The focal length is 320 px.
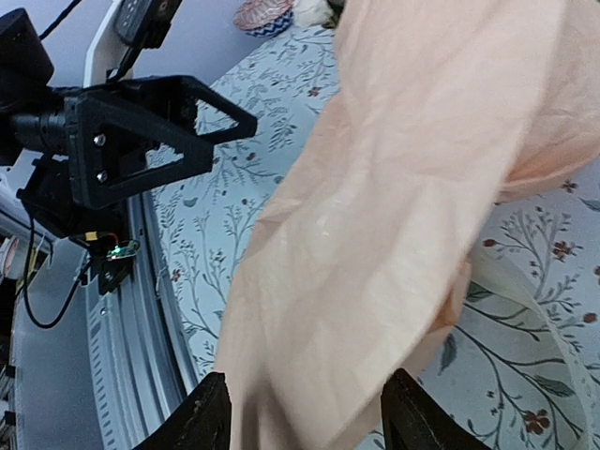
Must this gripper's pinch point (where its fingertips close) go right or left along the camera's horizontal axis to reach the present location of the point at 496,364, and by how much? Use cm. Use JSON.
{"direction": "right", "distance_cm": 10.9}

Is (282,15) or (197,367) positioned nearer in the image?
(197,367)

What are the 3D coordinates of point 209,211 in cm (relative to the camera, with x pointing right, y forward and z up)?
(-9.7, 32.9, 1.2)

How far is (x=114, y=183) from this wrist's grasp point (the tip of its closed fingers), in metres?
0.144

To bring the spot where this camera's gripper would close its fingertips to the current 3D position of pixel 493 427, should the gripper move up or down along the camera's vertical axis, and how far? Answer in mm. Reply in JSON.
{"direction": "down", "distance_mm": 60}

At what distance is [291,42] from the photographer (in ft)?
1.454

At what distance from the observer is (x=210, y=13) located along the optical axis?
1.547ft

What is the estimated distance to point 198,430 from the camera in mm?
66

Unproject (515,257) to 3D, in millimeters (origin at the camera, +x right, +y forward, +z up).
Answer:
(132, 167, -21)

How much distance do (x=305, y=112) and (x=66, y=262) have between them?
0.507m

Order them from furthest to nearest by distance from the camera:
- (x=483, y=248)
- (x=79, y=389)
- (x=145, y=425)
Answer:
(x=79, y=389)
(x=145, y=425)
(x=483, y=248)

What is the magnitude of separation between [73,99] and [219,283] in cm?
19.0

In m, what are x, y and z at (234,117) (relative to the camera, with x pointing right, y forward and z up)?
(-0.051, 0.232, 0.080)

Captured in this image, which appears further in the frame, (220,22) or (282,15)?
(220,22)

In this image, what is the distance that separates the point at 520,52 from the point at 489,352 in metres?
0.156

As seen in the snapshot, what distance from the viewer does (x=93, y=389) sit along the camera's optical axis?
0.290 metres

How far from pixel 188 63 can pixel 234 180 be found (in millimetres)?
332

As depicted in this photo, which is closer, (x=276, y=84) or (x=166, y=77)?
(x=166, y=77)

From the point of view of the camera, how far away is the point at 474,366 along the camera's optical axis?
0.151 metres

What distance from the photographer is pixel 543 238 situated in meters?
0.162

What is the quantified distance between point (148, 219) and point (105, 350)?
17.7 centimetres

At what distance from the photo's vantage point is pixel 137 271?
0.348 metres

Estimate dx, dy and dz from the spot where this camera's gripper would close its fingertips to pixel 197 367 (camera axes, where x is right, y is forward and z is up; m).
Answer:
(-0.089, 0.147, -0.069)

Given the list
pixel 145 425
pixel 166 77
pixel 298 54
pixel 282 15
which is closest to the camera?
pixel 166 77

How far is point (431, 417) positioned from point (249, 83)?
0.458 metres

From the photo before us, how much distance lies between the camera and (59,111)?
17.2 centimetres

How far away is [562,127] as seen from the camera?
13.7cm
